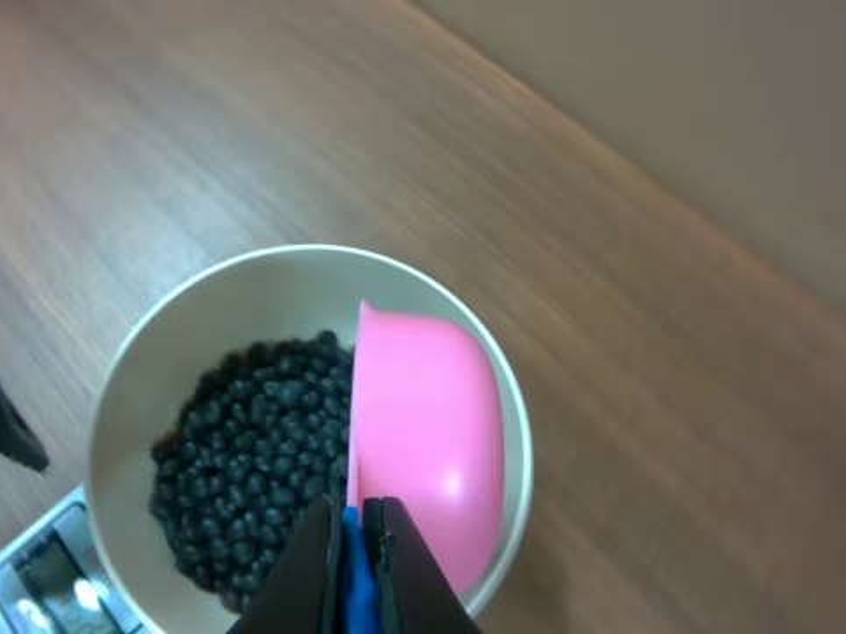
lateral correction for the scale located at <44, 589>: left
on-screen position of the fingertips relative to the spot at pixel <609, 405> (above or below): below
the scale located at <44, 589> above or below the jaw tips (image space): below
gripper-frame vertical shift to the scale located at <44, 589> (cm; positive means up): -15
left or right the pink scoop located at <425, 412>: right
